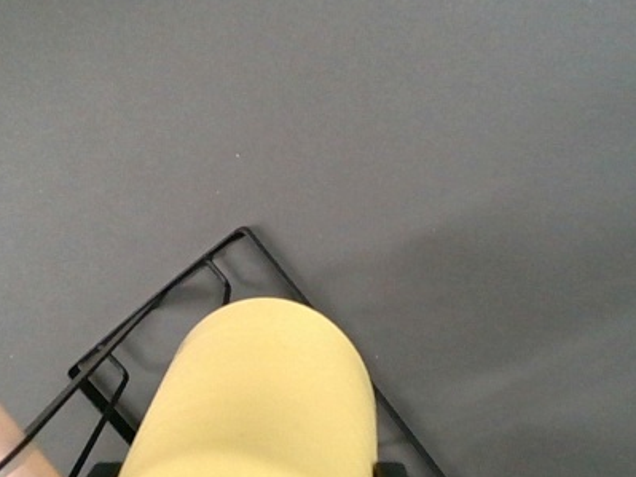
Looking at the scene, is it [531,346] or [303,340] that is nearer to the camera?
[303,340]

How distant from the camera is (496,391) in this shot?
0.348m

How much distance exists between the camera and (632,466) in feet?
1.168

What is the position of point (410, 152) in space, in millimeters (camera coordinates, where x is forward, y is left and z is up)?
(327, -47, 44)

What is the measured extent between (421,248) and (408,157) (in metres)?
0.048

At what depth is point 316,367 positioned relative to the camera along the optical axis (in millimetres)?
159

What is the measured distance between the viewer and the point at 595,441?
35.3 centimetres

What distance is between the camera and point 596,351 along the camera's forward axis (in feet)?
1.132

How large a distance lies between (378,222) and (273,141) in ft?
0.229

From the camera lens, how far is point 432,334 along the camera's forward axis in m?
0.342

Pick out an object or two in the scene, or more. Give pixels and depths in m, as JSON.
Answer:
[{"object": "holder", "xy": [239, 240], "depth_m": 0.332}, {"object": "yellow cup", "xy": [249, 455], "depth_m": 0.116}]

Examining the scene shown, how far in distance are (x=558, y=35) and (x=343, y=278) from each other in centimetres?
16.1

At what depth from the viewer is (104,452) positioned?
0.348 meters

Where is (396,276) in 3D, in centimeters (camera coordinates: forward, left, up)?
(33.7, -4.2, -2.1)

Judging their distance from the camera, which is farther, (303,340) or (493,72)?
(493,72)

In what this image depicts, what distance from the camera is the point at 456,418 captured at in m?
0.350

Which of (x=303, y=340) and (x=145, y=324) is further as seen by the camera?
(x=145, y=324)

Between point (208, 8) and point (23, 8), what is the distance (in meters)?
0.095
